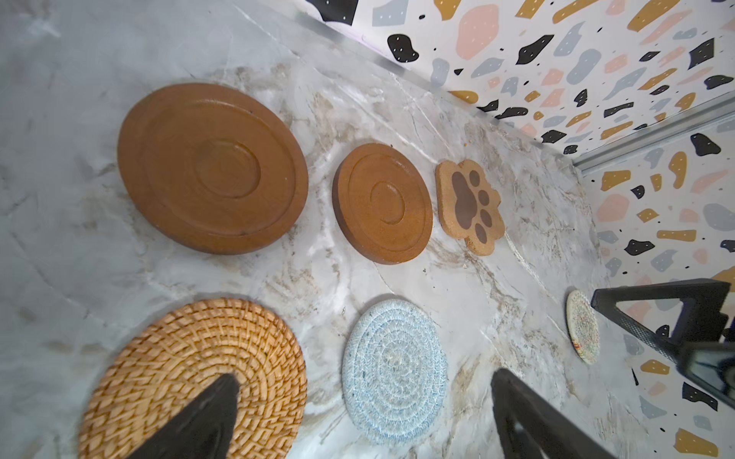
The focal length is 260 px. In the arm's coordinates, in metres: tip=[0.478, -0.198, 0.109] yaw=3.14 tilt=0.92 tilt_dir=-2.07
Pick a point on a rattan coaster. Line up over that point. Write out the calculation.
Rattan coaster: at (218, 337)
Going straight down, the gripper lands at: (285, 364)
Offset right in the image ≈ -0.041 m
Offset up in the image ≈ 0.017 m
Image right, in the arm's axes = (cos(yaw), sin(yaw)) = (cos(3.14), sin(3.14)) = (-1.000, 0.002)
Image up, in the arm's axes = (-sin(yaw), cos(yaw)) = (-0.002, -1.000)
Move = offset right * image right + offset up * image up = -0.041 * (-1.000, 0.002) + 0.017 * (-0.002, -1.000) = (0.041, -0.017) m
Target = tip + move = (0.478, -0.198) + (0.041, -0.017) = (0.519, -0.215) m
Distance to move = sqrt(0.041^2 + (-0.017)^2) = 0.044 m
Lined up to begin with (within 0.02 m)? 0.044 >= 0.02, so no
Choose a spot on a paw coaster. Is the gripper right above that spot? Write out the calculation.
Paw coaster: at (471, 218)
Going straight down, the gripper lands at: (285, 364)
Offset right in the image ≈ 0.210 m
Offset up in the image ≈ 0.136 m
Image right, in the arm's axes = (cos(yaw), sin(yaw)) = (cos(3.14), sin(3.14)) = (-1.000, 0.002)
Image up, in the arm's axes = (-sin(yaw), cos(yaw)) = (-0.002, -1.000)
Move = offset right * image right + offset up * image up = 0.210 * (-1.000, 0.002) + 0.136 * (-0.002, -1.000) = (-0.210, -0.136) m
Target = tip + move = (0.478, -0.198) + (-0.210, -0.136) = (0.268, -0.334) m
Distance to move = sqrt((-0.210)^2 + (-0.136)^2) = 0.250 m
Lined up (within 0.02 m)? 0.250 >= 0.02, so no
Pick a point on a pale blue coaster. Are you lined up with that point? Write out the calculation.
Pale blue coaster: at (394, 365)
Going straight down, the gripper lands at: (285, 364)
Offset right in the image ≈ 0.089 m
Offset up in the image ≈ -0.007 m
Image right, in the arm's axes = (cos(yaw), sin(yaw)) = (cos(3.14), sin(3.14)) = (-1.000, 0.002)
Image up, in the arm's axes = (-sin(yaw), cos(yaw)) = (-0.002, -1.000)
Move = offset right * image right + offset up * image up = 0.089 * (-1.000, 0.002) + (-0.007) * (-0.002, -1.000) = (-0.089, 0.007) m
Target = tip + move = (0.478, -0.198) + (-0.089, 0.007) = (0.389, -0.191) m
Distance to move = sqrt((-0.089)^2 + 0.007^2) = 0.089 m
Lined up (within 0.02 m)? 0.089 >= 0.02, so no
